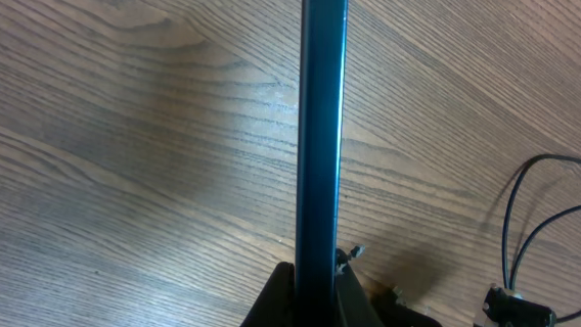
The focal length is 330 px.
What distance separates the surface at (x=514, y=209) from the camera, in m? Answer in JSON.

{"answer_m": 0.365}

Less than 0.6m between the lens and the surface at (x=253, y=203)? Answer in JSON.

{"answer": true}

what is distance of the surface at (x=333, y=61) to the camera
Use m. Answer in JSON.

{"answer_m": 0.070}

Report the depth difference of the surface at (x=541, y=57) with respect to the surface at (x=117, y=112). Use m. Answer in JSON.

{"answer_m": 0.086}

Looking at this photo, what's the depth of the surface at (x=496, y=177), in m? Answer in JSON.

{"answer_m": 0.351}

